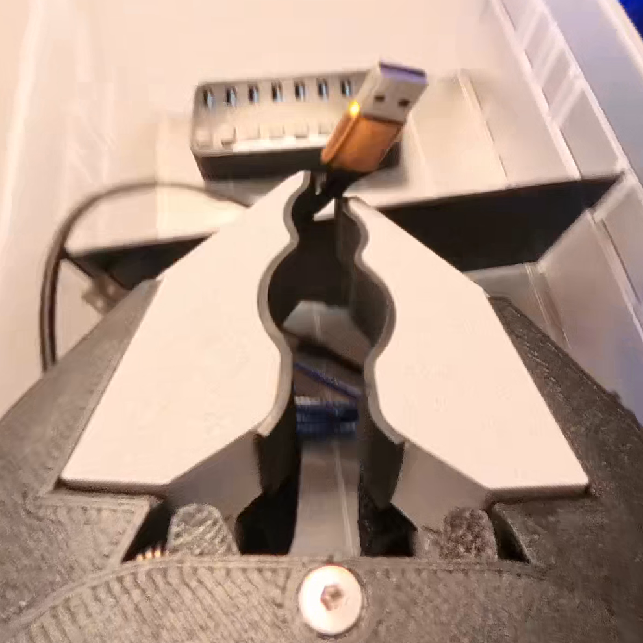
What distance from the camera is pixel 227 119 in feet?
0.84

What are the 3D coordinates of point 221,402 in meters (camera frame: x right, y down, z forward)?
(-0.014, 0.011, 0.078)

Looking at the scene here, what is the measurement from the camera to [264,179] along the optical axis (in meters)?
0.27

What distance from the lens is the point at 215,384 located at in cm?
8.1

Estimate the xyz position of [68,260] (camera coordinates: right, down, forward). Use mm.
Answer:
(-86, -23, 179)

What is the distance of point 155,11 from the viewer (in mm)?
233

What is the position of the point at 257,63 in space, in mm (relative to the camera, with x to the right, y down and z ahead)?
(-36, -145, 272)

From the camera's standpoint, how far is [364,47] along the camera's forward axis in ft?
0.87

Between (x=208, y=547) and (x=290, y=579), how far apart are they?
11 mm

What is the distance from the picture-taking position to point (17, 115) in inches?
6.54

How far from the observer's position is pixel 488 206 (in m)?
0.18

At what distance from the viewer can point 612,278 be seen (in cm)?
19.5

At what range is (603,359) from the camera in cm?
21.2
